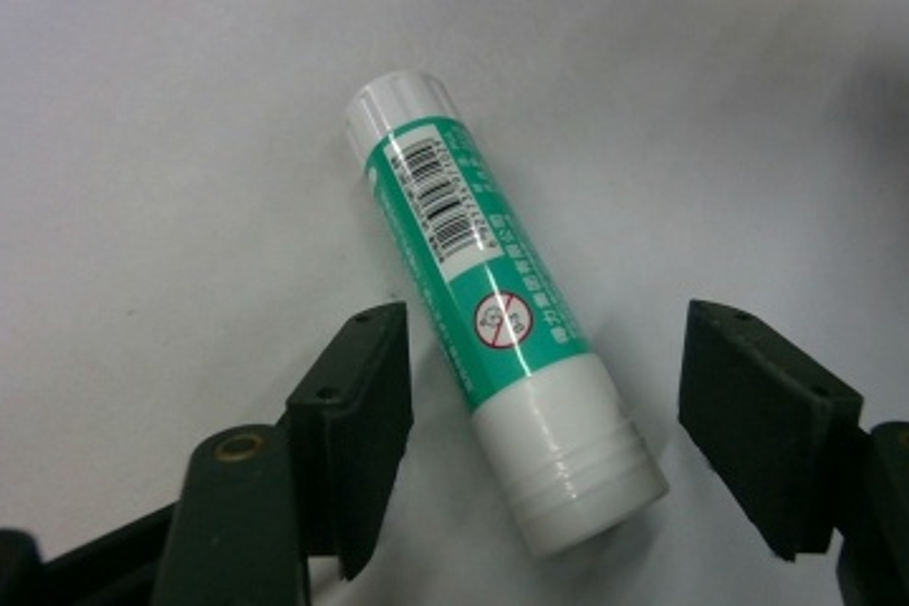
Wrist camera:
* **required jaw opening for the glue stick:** 2.2 centimeters.
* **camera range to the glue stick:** 8.4 centimeters.
